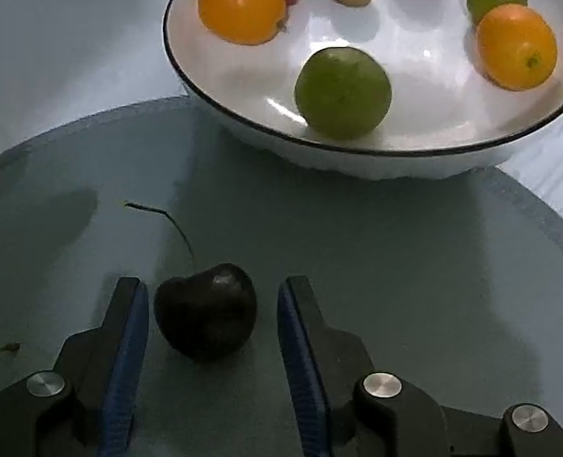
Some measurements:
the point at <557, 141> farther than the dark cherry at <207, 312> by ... 4.8 centimeters.
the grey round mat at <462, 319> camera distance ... 14.1 centimeters.
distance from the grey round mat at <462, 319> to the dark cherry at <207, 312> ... 7.5 centimeters.
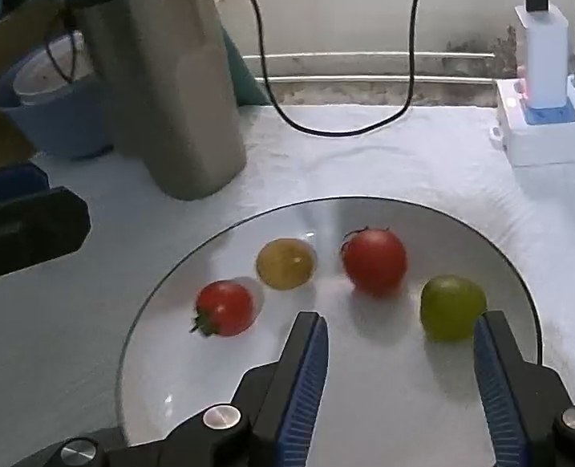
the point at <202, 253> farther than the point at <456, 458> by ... 9.6 centimeters.
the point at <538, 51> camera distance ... 24.8 centimeters.
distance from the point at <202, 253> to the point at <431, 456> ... 14.7 centimeters.
